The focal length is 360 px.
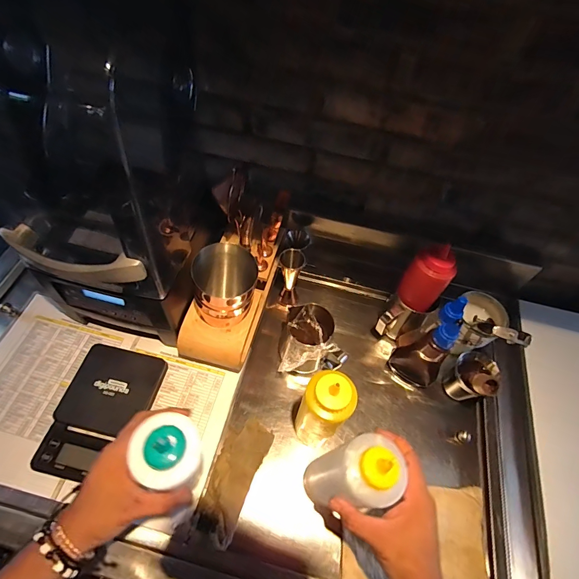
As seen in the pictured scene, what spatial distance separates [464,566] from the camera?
1.631 feet

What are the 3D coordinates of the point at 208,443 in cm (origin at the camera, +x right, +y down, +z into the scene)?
(-12.5, 23.5, 54.8)

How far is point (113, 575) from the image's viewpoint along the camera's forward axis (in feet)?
1.453

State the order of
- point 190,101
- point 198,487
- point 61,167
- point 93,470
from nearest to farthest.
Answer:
point 93,470 → point 190,101 → point 198,487 → point 61,167

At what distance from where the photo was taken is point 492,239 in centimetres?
67.4

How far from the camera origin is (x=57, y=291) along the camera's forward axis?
54.9cm

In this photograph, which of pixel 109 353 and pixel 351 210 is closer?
pixel 109 353

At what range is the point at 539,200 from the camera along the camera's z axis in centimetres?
60.0

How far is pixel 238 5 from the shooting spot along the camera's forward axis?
45.5 centimetres

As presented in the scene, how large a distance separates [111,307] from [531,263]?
2.397 feet

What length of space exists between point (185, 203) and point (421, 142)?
1.318 feet

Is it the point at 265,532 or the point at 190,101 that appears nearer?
the point at 190,101

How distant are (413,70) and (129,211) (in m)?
0.411

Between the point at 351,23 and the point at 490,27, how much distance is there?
16.6 cm

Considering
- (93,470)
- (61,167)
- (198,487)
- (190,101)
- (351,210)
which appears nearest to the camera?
(93,470)

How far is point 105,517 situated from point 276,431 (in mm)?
286

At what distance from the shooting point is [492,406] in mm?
599

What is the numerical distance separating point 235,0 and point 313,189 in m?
0.312

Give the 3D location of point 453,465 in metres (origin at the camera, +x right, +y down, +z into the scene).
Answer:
(0.263, 0.283, 0.576)

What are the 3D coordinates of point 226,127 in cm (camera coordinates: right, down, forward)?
(-10.9, -28.0, 62.0)

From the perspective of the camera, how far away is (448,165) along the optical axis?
57.3cm

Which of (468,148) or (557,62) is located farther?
(468,148)

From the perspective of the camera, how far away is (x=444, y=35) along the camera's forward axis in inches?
17.44
